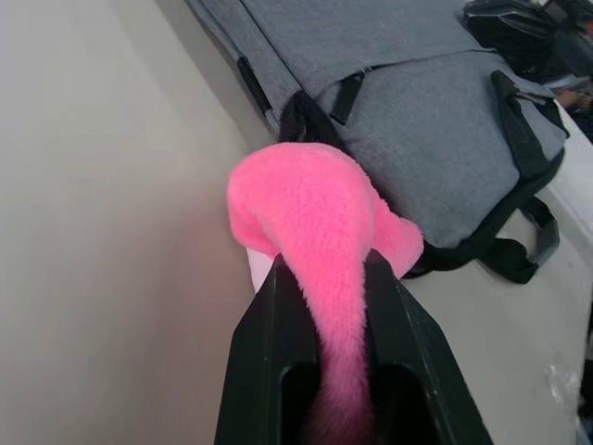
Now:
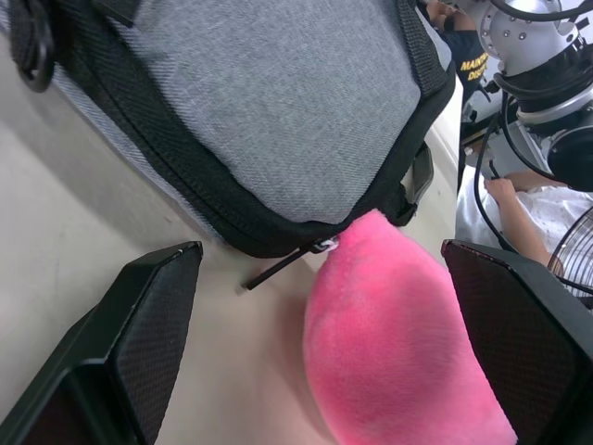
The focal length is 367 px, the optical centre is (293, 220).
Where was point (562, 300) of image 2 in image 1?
on the gripper
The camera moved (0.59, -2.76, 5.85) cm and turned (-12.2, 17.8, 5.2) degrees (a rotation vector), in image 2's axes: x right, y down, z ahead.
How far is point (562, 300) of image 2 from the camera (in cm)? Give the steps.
Same point in image 1: it moves with the camera, so can't triangulate
Depth: about 6.4 cm
